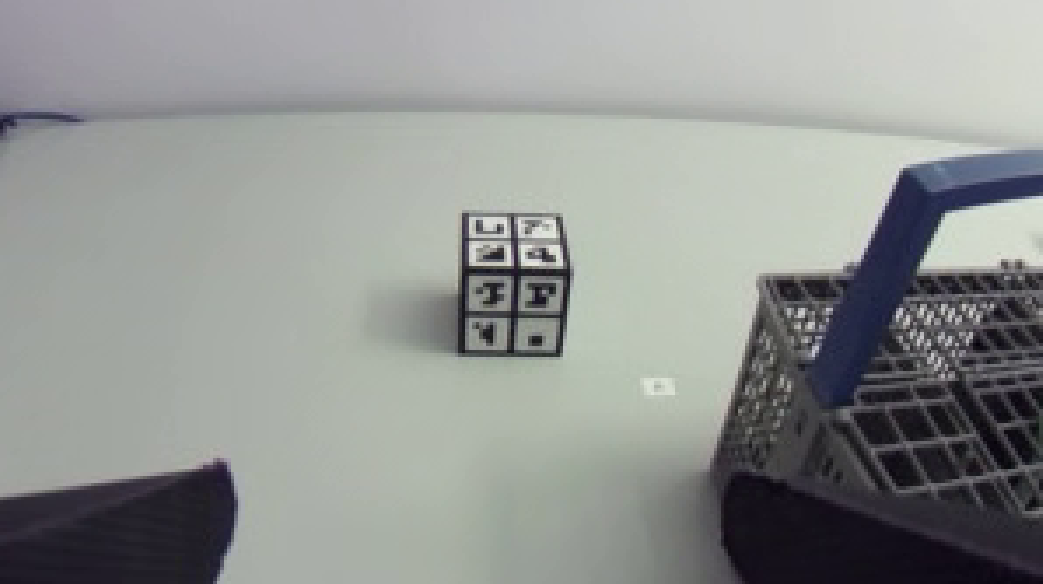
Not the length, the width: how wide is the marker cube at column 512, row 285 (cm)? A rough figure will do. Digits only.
6
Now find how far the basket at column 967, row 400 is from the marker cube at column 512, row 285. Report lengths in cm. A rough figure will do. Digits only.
24
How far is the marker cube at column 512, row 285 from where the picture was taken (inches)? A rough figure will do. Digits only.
17
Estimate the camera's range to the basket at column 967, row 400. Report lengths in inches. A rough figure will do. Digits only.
10
